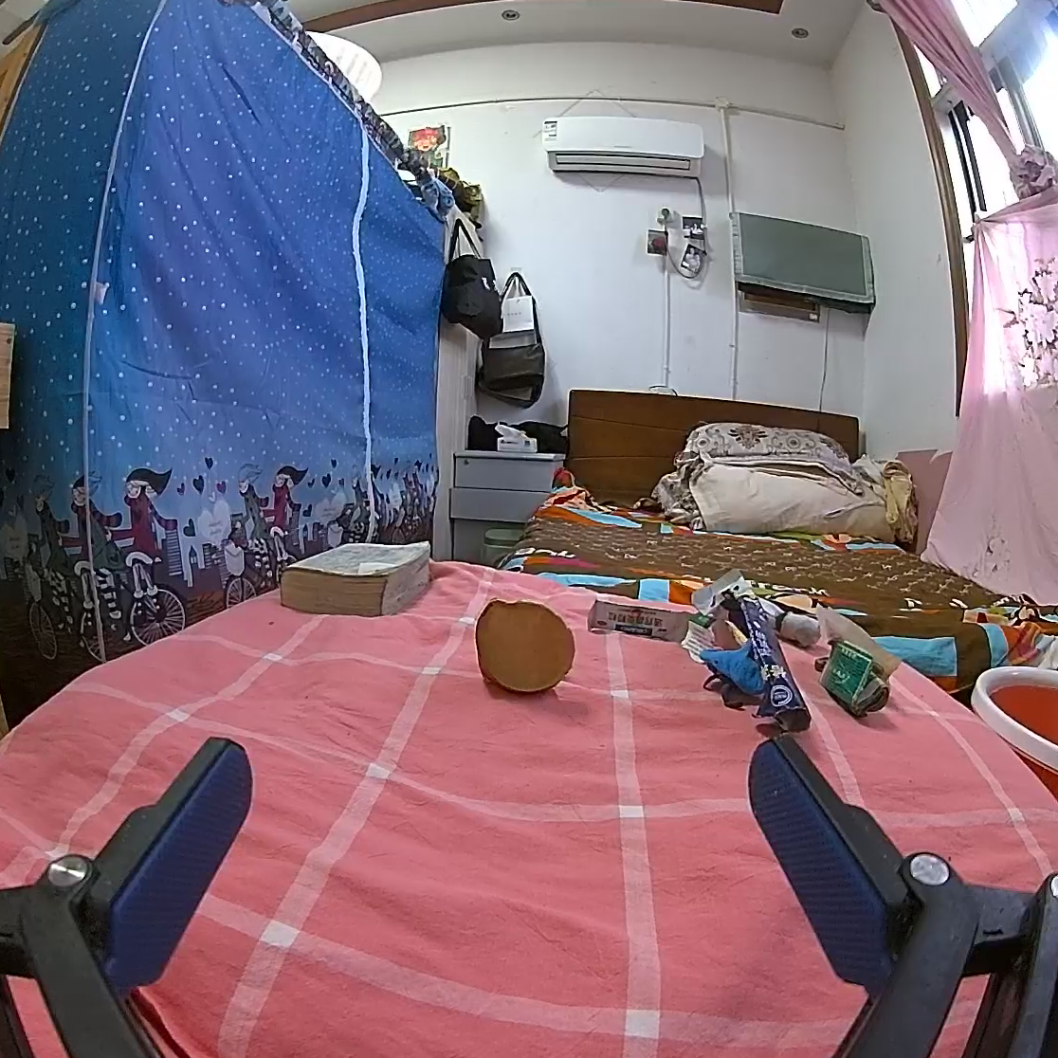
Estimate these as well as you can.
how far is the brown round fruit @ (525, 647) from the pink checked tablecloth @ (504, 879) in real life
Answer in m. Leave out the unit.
0.140
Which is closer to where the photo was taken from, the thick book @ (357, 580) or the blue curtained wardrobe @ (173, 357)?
thick book
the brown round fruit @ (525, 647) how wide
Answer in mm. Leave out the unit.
53
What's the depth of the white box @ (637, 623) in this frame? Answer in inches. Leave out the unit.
16.1
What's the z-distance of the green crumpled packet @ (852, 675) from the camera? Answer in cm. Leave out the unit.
29.2
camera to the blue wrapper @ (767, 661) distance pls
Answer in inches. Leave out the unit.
11.0
